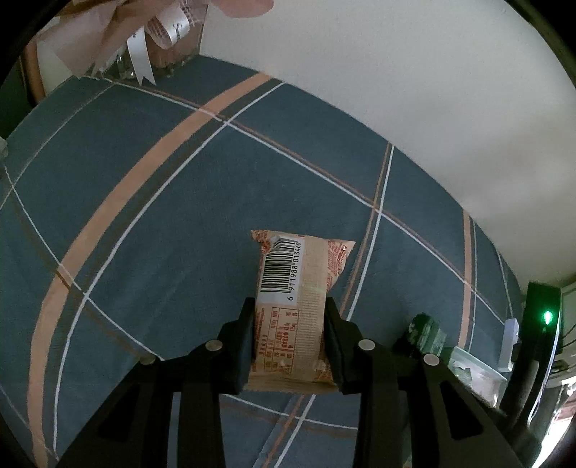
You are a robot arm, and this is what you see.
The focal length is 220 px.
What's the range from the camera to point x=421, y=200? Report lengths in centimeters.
28.4 cm
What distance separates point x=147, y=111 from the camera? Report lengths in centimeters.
19.2 cm
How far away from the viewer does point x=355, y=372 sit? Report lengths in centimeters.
6.6 cm
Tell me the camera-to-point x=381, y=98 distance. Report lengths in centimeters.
25.7 cm
